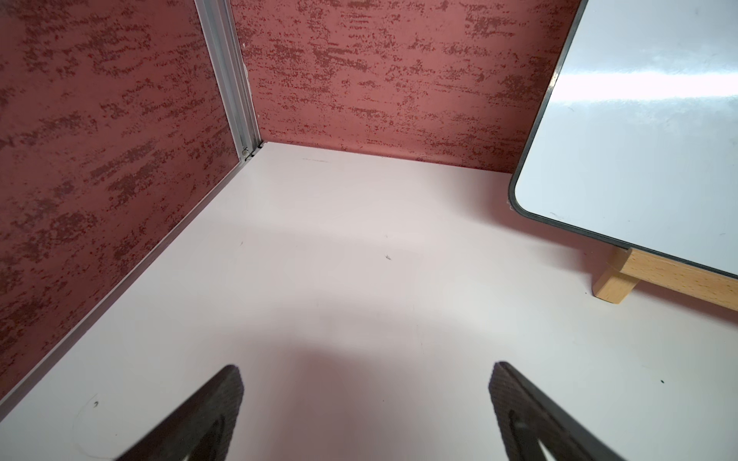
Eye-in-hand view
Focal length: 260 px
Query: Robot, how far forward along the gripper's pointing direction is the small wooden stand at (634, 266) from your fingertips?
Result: 10.9 cm
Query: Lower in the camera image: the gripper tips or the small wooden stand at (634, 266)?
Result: the gripper tips
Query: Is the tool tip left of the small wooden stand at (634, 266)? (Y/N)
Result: Y
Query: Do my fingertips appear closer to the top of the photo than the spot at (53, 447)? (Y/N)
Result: Y
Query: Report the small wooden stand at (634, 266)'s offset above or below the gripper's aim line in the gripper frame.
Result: down by 3.0 cm
